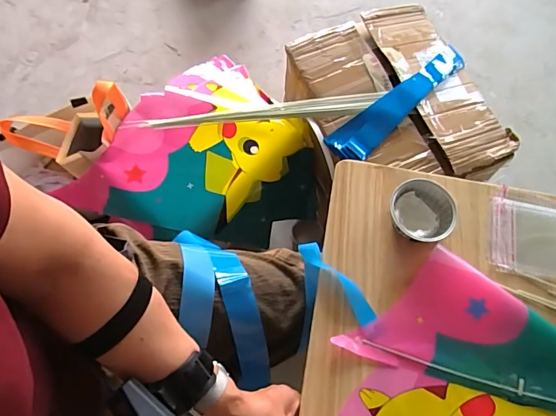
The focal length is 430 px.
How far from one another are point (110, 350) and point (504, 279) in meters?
0.468

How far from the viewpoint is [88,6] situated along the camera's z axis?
1430mm

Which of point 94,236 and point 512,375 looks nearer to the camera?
point 94,236

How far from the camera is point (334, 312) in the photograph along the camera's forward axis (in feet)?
1.715

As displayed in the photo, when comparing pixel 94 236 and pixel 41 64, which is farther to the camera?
pixel 41 64

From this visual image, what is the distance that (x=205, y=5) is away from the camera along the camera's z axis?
151.3 centimetres

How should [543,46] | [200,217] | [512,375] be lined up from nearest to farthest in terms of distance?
[512,375], [200,217], [543,46]

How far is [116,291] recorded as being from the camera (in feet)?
1.201

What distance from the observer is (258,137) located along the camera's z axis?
90.7 centimetres

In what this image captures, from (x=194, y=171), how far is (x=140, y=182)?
0.353 feet

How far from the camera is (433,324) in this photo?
514 mm

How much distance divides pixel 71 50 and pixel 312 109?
93.2cm

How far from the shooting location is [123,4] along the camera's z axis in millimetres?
1423

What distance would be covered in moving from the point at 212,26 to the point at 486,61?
0.891 meters

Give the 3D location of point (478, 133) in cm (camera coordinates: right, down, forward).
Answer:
(40.3, -14.9, 85.0)

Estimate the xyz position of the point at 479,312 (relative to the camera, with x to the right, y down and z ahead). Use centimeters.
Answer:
(24.2, 12.6, 50.7)

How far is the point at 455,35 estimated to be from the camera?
4.734 feet

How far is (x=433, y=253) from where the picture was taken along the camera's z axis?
1.759 ft

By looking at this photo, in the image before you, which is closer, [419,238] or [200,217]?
[419,238]

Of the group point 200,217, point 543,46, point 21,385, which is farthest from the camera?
point 543,46

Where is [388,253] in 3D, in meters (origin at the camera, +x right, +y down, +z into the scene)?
(0.144, 0.059, 0.552)

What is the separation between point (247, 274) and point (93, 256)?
24.4cm

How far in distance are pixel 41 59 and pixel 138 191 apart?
775mm
